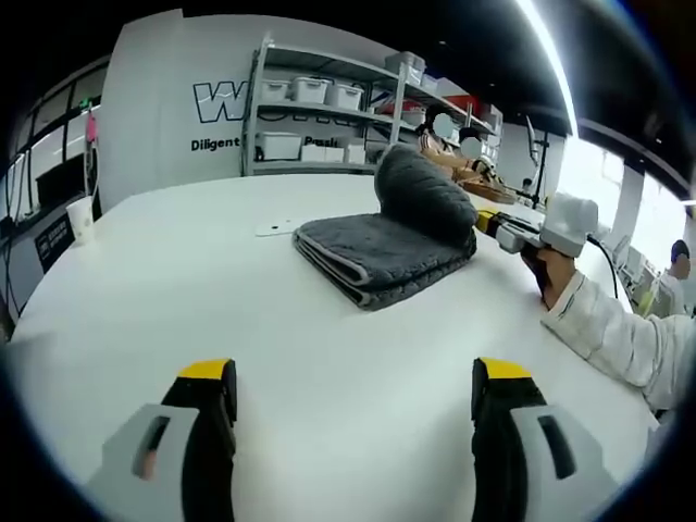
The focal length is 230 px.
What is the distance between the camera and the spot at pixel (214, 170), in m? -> 1.983 m
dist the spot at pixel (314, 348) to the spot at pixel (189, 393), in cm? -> 9.5 cm
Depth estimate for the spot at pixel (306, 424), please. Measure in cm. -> 9.8 cm
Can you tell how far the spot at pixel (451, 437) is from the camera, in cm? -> 9.2 cm
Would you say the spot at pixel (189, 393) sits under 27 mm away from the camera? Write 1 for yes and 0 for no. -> 0
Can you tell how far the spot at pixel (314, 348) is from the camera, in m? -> 0.149 m
